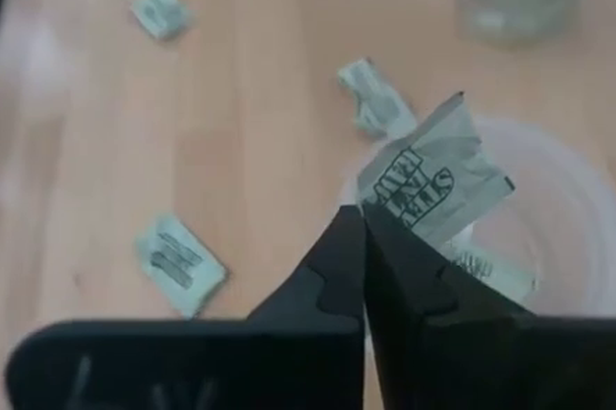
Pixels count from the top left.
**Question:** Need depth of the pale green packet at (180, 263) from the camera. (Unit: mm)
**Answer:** The depth is 258 millimetres.

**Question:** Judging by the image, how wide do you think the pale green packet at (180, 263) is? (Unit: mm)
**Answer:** Approximately 33 millimetres.

